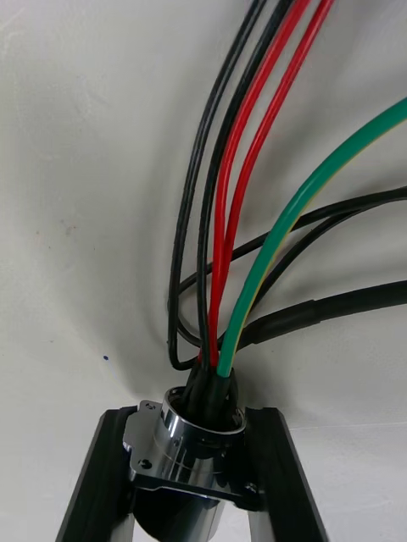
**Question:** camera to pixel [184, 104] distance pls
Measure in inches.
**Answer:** 3.0 inches

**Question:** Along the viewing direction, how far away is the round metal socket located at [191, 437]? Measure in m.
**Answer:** 0.087 metres

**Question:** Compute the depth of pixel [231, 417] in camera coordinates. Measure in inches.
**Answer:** 3.7 inches

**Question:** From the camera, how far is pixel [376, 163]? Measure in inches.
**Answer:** 2.9 inches

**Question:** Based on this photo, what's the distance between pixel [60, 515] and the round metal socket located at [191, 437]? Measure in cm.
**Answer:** 10.6 centimetres

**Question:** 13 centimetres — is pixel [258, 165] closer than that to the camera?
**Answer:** yes

